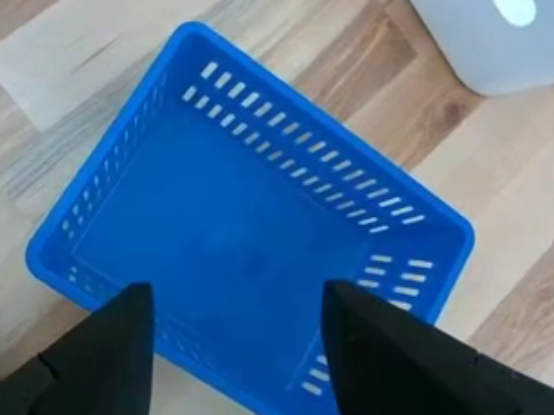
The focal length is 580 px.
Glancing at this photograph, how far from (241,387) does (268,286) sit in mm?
70

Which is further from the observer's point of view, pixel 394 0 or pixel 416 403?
pixel 394 0

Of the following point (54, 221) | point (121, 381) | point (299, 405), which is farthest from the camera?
point (299, 405)

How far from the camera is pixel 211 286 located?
0.27 m

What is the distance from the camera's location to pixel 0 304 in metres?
0.23

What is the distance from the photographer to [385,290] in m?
0.28

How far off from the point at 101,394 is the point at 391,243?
9.45 inches

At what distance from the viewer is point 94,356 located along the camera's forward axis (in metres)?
0.07

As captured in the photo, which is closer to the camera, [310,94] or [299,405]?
[299,405]

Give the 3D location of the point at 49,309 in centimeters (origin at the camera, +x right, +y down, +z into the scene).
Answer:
(-10.0, 4.5, 24.3)

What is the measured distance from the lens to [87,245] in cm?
24.9

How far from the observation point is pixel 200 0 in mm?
283

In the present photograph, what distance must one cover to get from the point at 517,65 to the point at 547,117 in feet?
0.23

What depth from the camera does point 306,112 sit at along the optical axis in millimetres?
238

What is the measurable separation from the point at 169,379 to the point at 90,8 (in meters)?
0.18

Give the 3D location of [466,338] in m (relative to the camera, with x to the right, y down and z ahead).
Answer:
(0.099, 0.070, 0.329)

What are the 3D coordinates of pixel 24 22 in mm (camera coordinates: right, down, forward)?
(-114, -84, 247)

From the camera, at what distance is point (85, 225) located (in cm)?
24.7

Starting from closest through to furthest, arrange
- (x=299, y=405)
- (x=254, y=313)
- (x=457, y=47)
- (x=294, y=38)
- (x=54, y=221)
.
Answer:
1. (x=54, y=221)
2. (x=299, y=405)
3. (x=254, y=313)
4. (x=294, y=38)
5. (x=457, y=47)

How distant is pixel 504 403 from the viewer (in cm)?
6.7

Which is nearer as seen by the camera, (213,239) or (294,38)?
(213,239)

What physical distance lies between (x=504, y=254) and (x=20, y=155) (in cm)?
26.1
